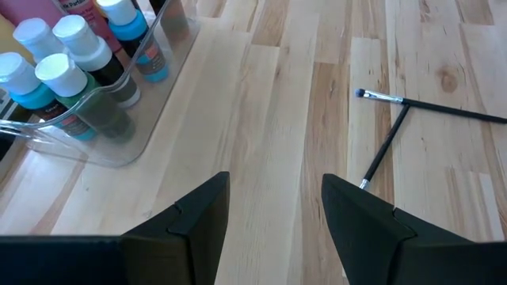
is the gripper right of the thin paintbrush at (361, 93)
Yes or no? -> No.
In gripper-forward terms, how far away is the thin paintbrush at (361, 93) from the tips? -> 19.2 centimeters.
